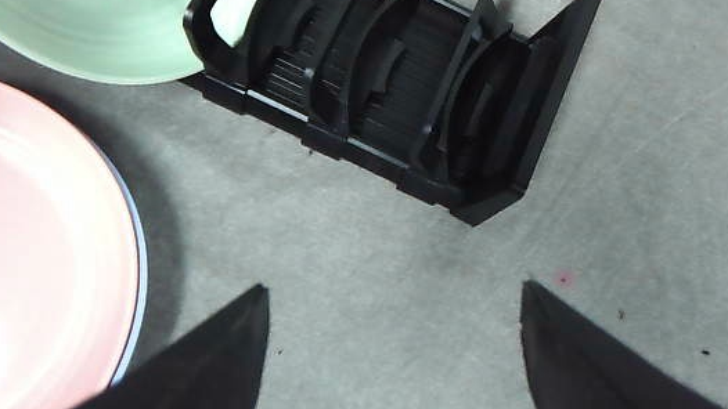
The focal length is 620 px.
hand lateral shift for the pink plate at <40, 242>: 6.8 inches to the left.
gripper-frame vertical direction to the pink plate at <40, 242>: Down.
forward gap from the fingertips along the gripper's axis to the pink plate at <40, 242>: 6.5 inches.
